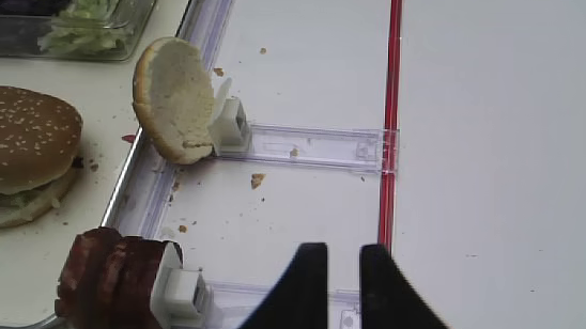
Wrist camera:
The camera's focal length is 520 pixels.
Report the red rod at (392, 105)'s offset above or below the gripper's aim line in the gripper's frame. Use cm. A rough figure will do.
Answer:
Down: 6 cm.
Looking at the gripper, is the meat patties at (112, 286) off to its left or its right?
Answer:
Left.
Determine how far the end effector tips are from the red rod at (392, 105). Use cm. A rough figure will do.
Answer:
32 cm.
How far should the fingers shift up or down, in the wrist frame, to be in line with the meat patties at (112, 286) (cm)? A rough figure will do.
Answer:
Down: 10 cm.
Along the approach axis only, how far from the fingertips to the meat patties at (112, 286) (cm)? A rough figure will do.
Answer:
14 cm.
